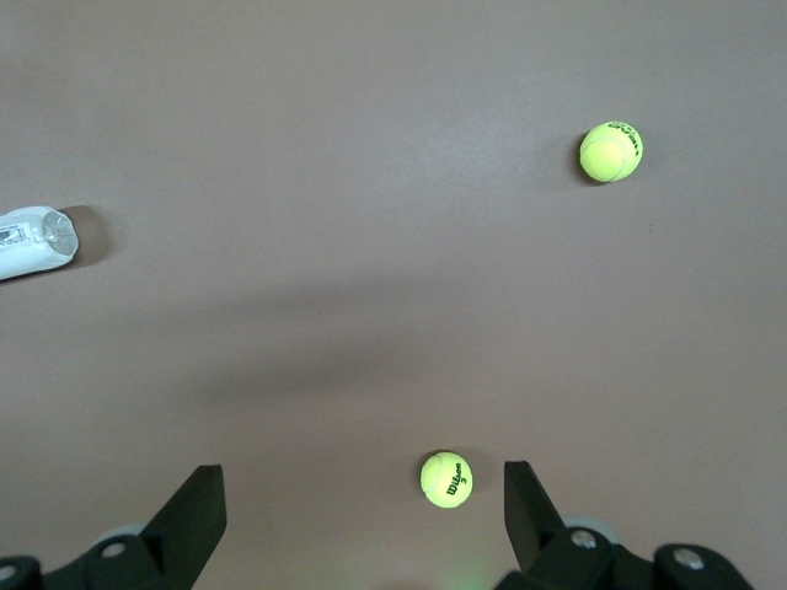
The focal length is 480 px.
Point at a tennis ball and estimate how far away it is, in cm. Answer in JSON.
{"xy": [610, 150], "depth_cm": 52.8}
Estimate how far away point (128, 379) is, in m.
0.640
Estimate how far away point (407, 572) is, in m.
0.688
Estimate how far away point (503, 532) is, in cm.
67.5
